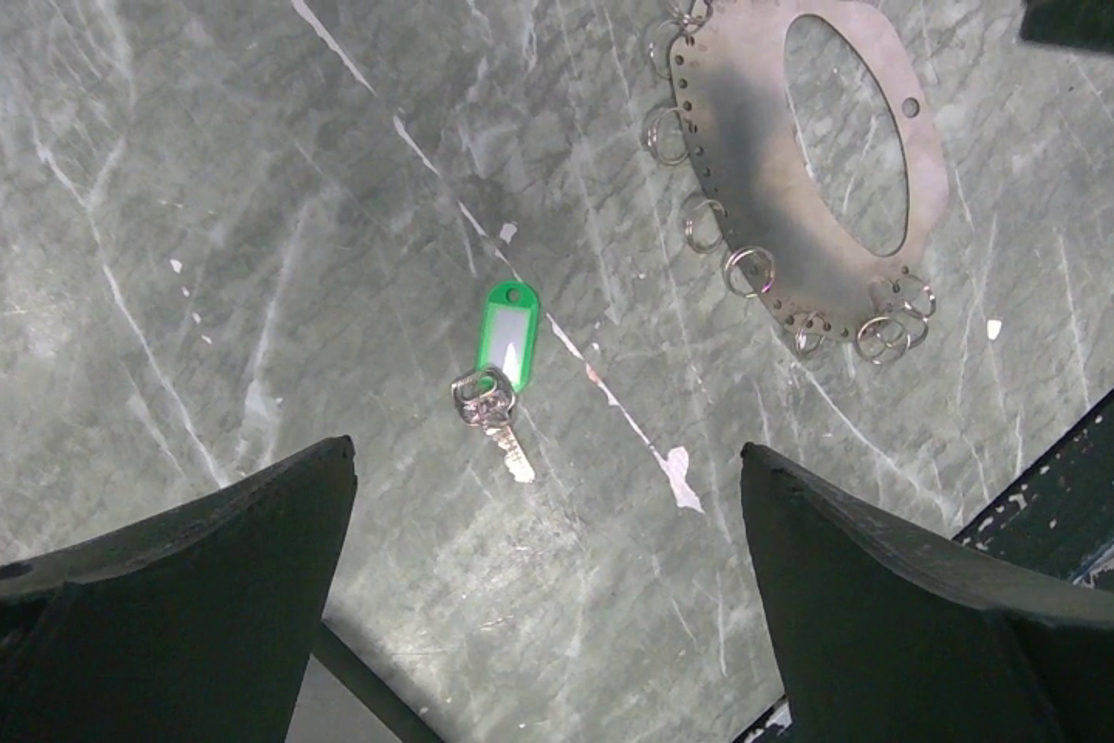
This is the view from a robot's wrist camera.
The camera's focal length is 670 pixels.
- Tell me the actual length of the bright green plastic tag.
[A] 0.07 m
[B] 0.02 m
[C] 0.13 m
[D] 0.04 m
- [D] 0.04 m
